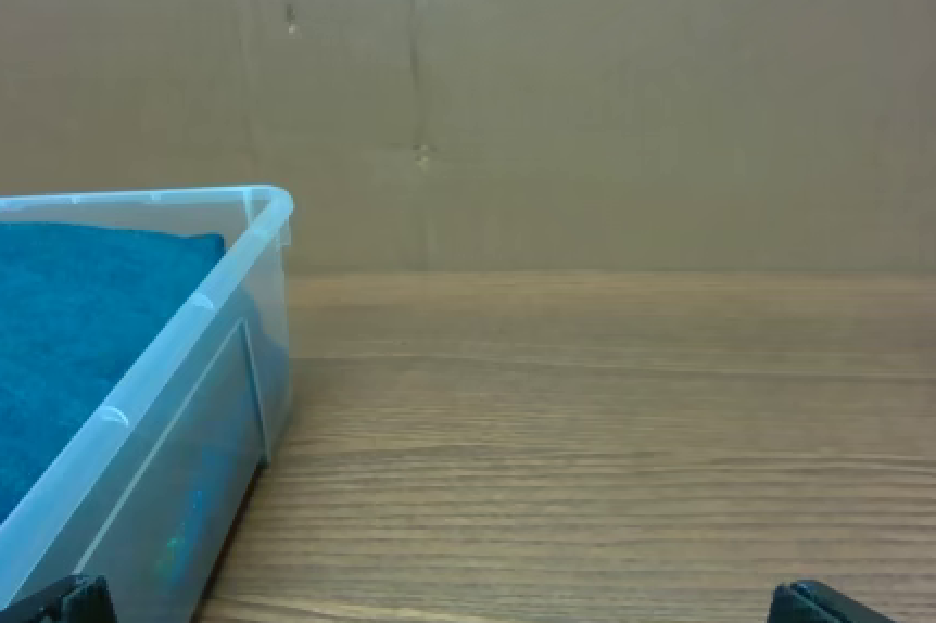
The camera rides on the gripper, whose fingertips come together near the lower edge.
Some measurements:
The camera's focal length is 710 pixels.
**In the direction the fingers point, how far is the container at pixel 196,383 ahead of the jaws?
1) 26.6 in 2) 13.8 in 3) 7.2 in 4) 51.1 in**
3

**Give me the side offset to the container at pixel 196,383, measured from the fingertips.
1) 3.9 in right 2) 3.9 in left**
2

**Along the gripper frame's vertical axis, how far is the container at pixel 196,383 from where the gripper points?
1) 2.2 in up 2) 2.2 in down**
2

